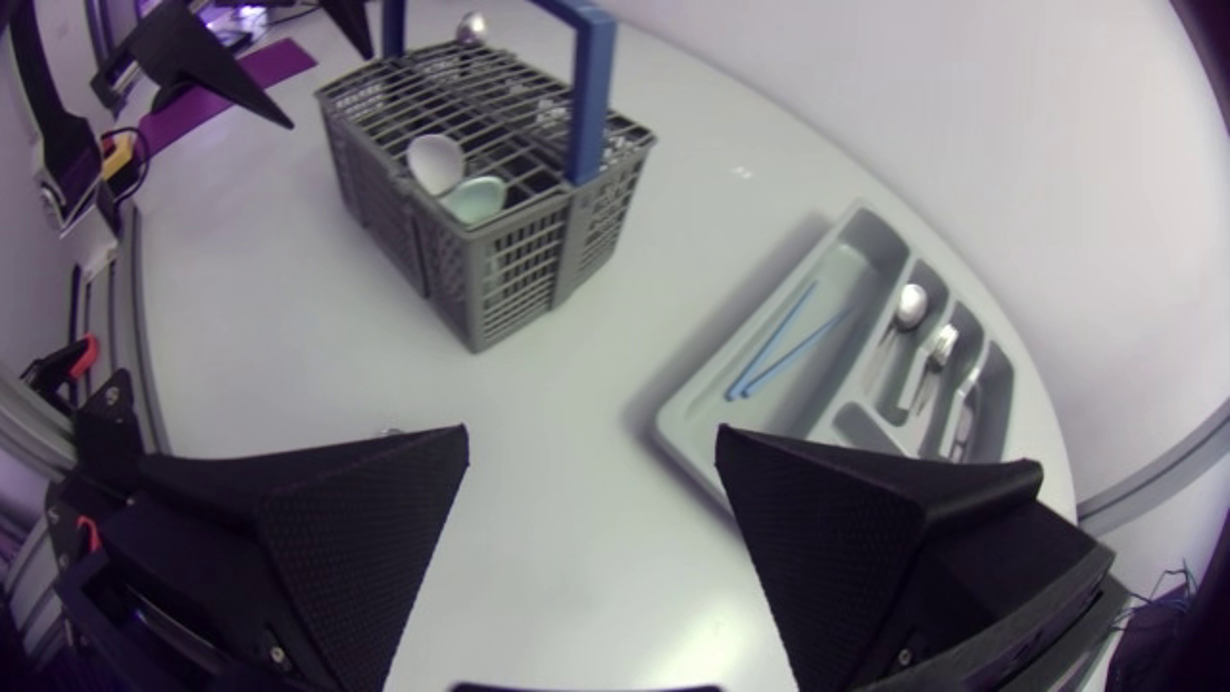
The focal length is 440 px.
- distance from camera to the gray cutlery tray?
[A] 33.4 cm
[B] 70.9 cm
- A
